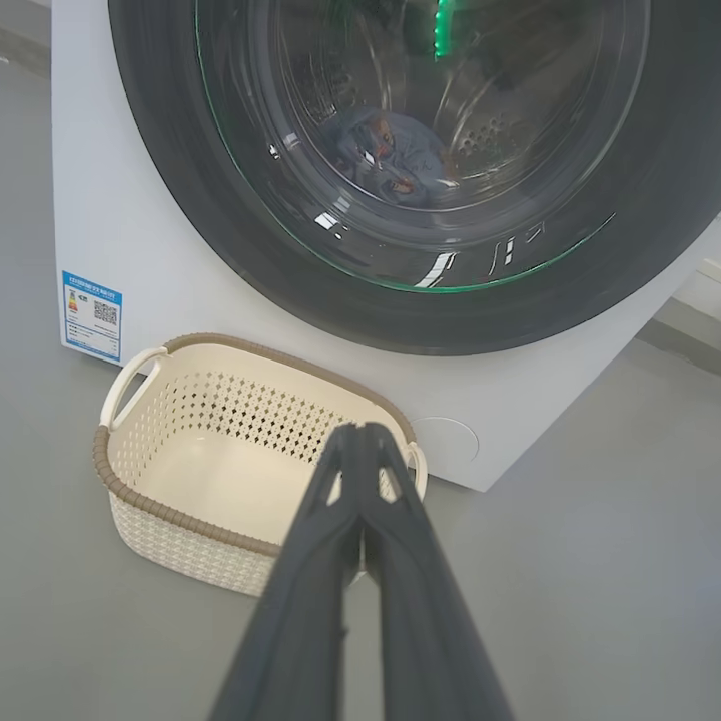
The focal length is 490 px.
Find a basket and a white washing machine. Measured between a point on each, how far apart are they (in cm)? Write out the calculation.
Basket: pixel (208, 447), depth: about 58.2 cm
White washing machine: pixel (391, 186), depth: about 49.3 cm
Offset in the image plane: about 35.1 cm
Depth offset = 58.2 - 49.3 = 8.9 cm
Straight-line distance = sqrt(offset in the image plane^2 + depth offset^2) = sqrt(35.1^2 + 8.9^2) = 36.2 cm
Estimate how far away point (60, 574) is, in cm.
42.7
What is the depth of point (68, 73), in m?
0.39
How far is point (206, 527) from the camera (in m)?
0.37
